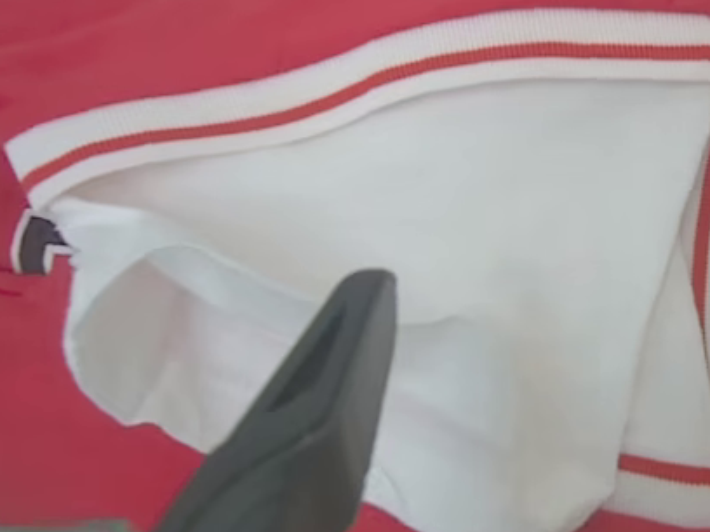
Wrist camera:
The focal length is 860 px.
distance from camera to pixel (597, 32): 18.0 centimetres.
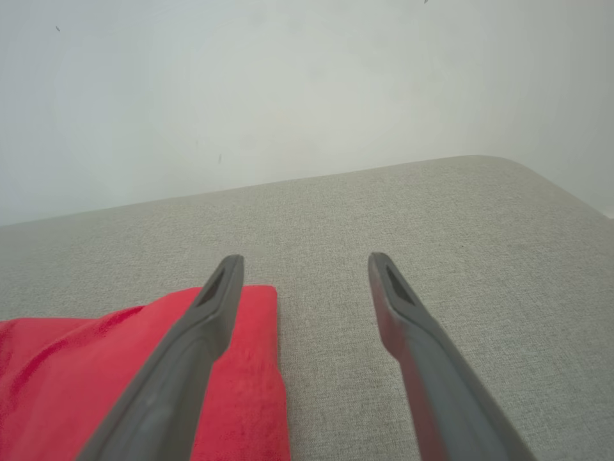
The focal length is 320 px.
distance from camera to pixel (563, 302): 21.5 centimetres.
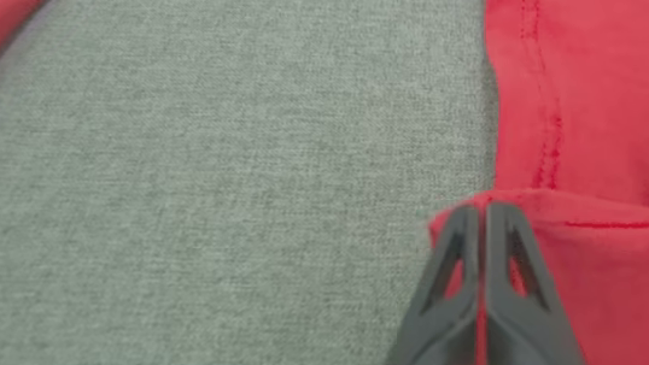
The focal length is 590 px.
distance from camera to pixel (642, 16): 18.5 centimetres.
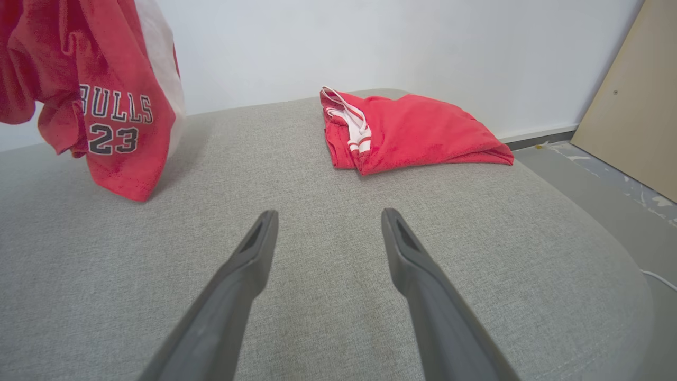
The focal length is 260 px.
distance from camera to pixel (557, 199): 25.4 centimetres.
